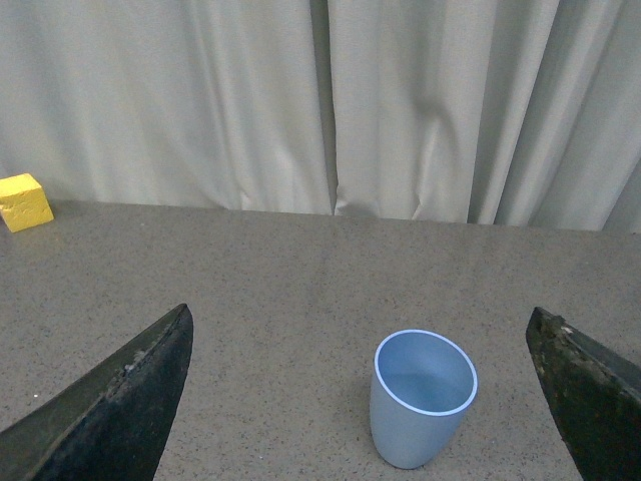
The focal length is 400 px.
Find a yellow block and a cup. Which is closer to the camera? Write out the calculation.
Yellow block: at (25, 200), depth ≈ 60.1 cm
Cup: at (421, 398), depth ≈ 36.0 cm
Depths: 36.0 < 60.1
Closer: cup
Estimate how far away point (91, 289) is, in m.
0.51
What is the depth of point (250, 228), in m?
0.66
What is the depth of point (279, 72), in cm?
56.7
